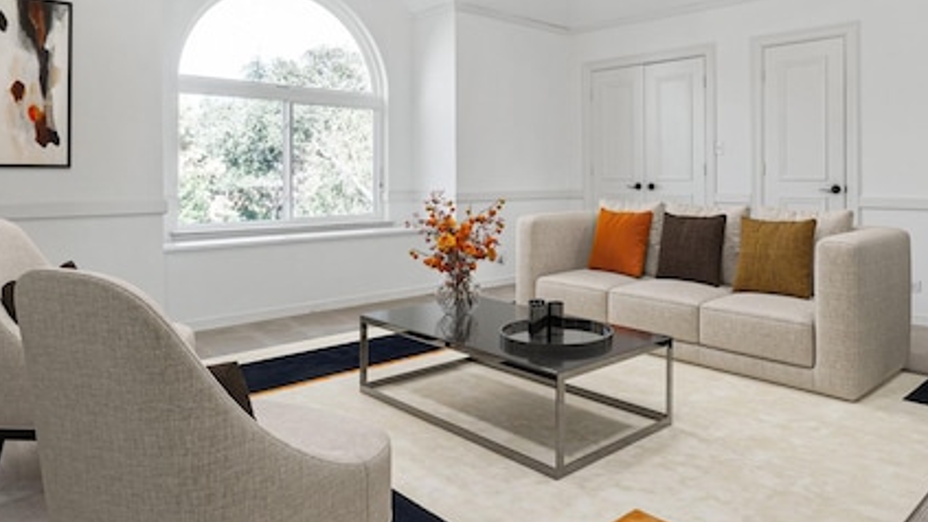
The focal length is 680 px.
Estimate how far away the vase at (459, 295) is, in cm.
326.0
